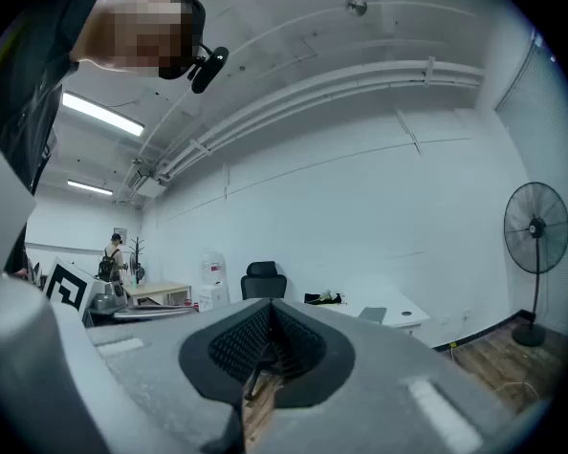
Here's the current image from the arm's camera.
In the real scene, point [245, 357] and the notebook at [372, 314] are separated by 106cm, point to point.
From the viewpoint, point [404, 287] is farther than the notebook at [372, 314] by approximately 29cm.
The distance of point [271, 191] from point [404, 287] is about 174cm.
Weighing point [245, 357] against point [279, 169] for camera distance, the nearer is point [245, 357].
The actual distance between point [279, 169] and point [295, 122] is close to 77cm.
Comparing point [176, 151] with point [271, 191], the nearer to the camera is point [271, 191].
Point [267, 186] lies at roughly 178cm from the camera.
